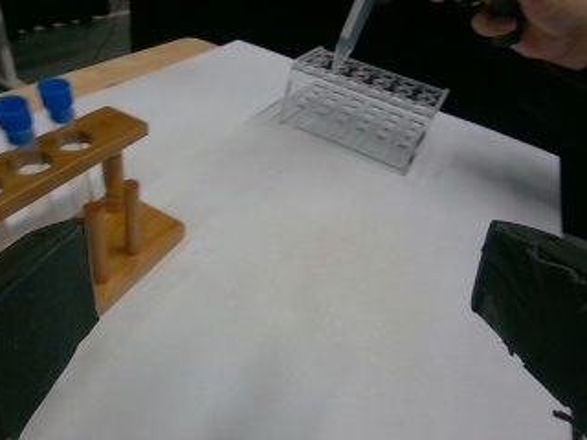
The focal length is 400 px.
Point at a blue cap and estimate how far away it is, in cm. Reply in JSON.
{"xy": [52, 87], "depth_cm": 20.1}
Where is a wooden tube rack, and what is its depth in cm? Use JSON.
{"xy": [109, 129], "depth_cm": 24.4}
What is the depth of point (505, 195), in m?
0.422
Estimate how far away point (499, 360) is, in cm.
26.3
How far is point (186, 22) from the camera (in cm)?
147.1
